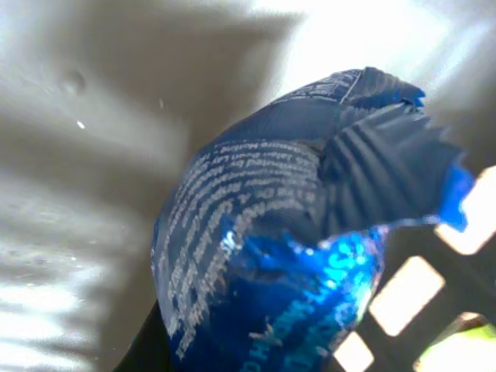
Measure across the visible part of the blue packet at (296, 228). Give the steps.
Real size ≈ 4.0 cm
Endpoints: (210, 143), (368, 300)
Size in pixels = √((368 − 210)² + (300 − 143)²) = 223 px
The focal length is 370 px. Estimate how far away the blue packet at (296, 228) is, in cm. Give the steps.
Depth = focal length × real size / size in pixels = 370 × 4.0 / 223 = 6.6 cm
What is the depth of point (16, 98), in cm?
9.1
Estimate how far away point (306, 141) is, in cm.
6.7
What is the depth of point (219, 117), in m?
0.11
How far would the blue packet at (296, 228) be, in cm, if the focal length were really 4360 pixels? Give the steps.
Depth = focal length × real size / size in pixels = 4360 × 4.0 / 223 = 78.2 cm
